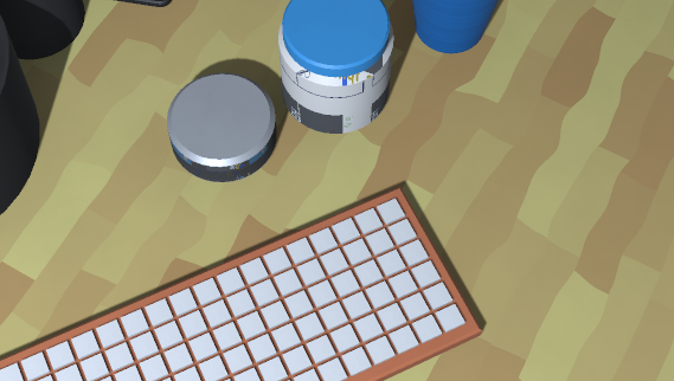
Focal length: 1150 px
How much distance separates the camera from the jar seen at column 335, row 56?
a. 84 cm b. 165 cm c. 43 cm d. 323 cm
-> a
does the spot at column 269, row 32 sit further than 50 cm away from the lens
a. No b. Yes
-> b
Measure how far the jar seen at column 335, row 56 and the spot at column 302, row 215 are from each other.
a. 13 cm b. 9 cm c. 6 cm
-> a
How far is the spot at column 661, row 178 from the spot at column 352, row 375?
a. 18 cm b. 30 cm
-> b
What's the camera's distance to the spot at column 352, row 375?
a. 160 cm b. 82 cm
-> b
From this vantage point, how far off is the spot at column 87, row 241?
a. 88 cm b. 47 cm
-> a
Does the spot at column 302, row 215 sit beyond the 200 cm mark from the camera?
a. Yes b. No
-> b
